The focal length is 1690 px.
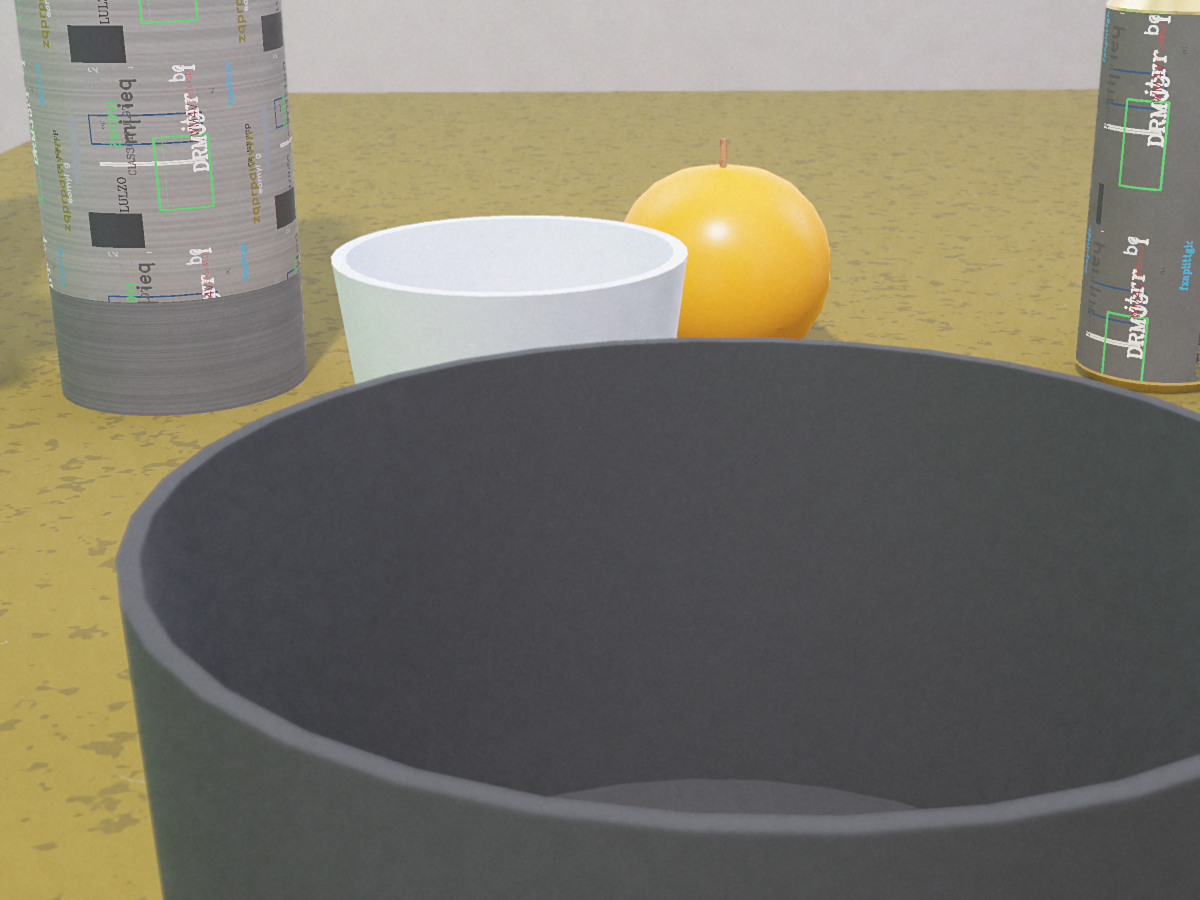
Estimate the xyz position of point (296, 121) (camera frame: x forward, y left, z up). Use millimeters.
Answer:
(1215, 218, 236)

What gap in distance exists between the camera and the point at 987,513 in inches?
12.07

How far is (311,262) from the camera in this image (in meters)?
0.796

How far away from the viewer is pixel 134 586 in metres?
0.212

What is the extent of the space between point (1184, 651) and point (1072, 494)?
3.3 cm

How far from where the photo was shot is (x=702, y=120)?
1.198m

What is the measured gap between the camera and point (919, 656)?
32.2cm

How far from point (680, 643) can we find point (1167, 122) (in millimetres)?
319

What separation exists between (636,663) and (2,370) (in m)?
0.386

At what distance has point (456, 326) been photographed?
34.6 cm

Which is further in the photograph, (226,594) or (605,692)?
(605,692)

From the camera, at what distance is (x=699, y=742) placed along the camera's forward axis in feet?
1.114

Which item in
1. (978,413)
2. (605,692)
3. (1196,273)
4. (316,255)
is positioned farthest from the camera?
(316,255)

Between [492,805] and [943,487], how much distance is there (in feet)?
0.547

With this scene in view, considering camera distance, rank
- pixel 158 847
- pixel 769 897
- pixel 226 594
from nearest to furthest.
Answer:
pixel 769 897 → pixel 158 847 → pixel 226 594

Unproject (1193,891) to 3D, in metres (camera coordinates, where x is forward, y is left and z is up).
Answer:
(0.172, -0.060, -0.045)

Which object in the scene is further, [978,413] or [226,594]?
[978,413]

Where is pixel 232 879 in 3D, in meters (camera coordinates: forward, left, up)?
(0.191, 0.041, -0.048)

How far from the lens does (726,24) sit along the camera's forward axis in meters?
2.988

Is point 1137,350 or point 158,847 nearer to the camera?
point 158,847

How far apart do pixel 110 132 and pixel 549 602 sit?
30.0cm

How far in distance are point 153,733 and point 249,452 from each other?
2.89 inches

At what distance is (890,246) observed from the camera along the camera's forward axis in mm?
814
